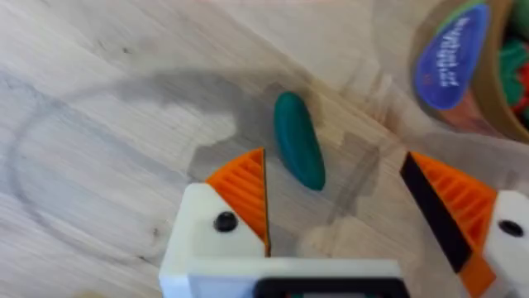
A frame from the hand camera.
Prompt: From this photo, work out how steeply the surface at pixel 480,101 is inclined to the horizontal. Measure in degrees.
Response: 86

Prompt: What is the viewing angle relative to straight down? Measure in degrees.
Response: 13

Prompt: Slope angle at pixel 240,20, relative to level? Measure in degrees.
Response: 0

